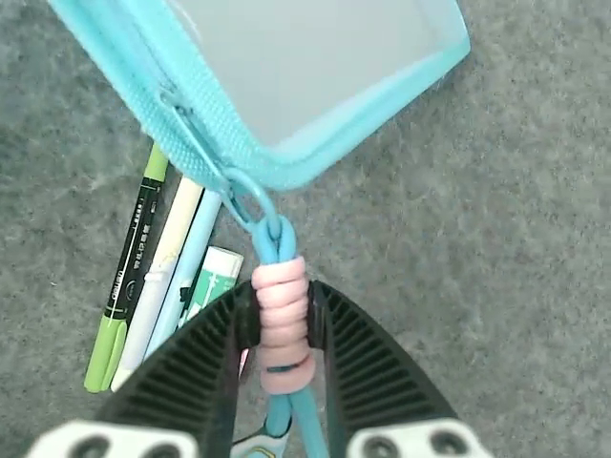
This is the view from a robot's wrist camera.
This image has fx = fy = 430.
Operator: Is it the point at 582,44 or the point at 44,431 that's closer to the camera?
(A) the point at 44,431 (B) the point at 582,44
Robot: (A) the point at 44,431
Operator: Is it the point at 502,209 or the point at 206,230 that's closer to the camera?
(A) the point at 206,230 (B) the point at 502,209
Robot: (A) the point at 206,230
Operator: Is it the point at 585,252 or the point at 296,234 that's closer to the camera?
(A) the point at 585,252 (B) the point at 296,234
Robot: (B) the point at 296,234
